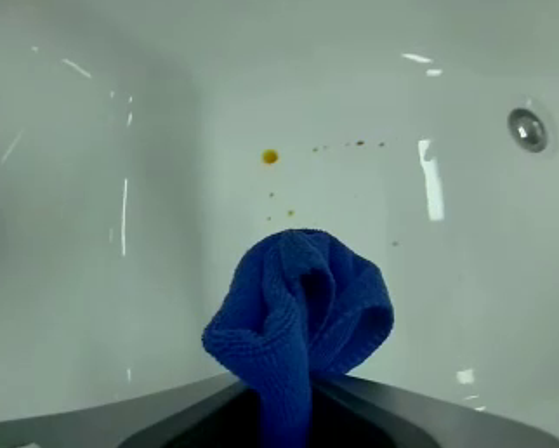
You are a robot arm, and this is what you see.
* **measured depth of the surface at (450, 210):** 26.1cm
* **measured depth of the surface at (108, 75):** 29.3cm
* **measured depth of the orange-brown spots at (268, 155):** 29.9cm
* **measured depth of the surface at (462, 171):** 26.8cm
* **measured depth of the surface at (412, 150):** 27.9cm
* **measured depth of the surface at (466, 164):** 27.0cm
